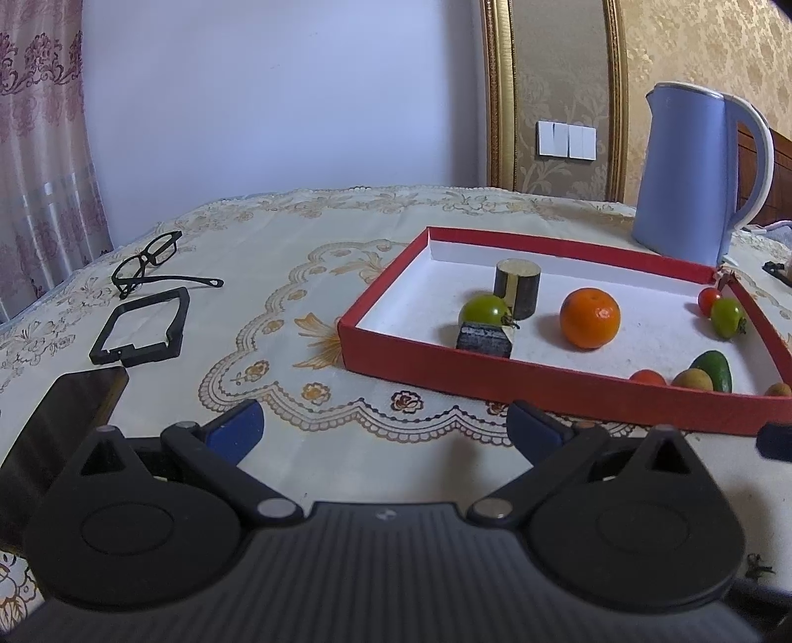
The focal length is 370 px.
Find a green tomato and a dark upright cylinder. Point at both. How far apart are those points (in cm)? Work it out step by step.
Green tomato: pixel (485, 309), depth ≈ 21.5 cm
Dark upright cylinder: pixel (518, 289), depth ≈ 24.5 cm
Gap across the image ≈ 3.6 cm
Depth gap = 24.5 - 21.5 = 3.0 cm
Total distance = √(gap across the image² + depth gap²) = √(3.6² + 3.0²) = 4.7 cm
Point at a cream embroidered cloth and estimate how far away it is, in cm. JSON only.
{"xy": [297, 296], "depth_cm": 31.2}
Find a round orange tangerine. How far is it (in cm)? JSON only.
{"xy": [589, 318], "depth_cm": 21.0}
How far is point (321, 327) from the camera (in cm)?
26.4
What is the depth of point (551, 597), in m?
0.038
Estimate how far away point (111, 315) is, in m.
0.294
